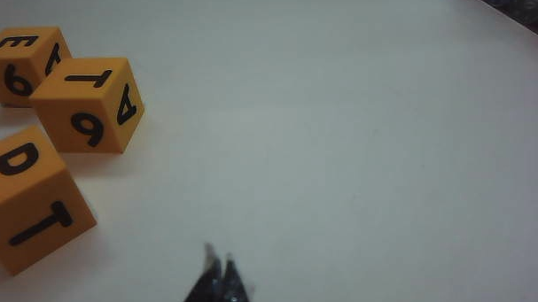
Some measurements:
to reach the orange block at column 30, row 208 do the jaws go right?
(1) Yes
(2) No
(2) No
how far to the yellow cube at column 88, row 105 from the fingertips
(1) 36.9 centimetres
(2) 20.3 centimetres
(2) 20.3 centimetres
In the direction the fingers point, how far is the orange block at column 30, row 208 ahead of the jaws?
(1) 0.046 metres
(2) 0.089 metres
(2) 0.089 metres
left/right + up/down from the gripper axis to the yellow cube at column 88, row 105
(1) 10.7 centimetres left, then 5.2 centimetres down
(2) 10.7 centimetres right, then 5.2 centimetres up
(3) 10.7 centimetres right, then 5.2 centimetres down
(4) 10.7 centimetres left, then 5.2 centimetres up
(1) 10.7 centimetres left, then 5.2 centimetres down
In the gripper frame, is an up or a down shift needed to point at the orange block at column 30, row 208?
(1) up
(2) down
(2) down
